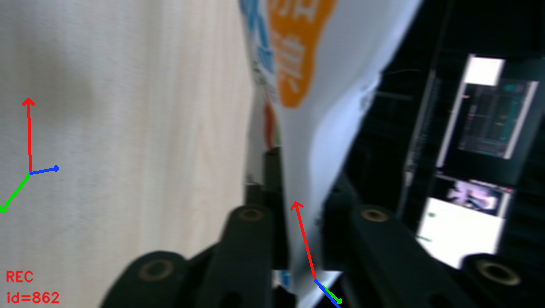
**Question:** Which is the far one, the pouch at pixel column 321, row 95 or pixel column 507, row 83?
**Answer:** Pixel column 507, row 83

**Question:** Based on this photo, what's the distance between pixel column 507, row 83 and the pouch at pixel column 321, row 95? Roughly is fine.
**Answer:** Approximately 199cm

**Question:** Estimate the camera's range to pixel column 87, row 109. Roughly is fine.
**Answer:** Approximately 16cm

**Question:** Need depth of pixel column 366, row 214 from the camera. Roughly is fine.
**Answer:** Approximately 7cm

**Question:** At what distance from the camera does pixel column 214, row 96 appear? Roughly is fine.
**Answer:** Approximately 25cm

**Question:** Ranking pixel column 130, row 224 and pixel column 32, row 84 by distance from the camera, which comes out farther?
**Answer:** Pixel column 130, row 224

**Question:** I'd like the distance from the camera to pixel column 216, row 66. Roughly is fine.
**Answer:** Approximately 24cm

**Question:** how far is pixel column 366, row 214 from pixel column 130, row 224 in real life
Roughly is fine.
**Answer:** Approximately 19cm

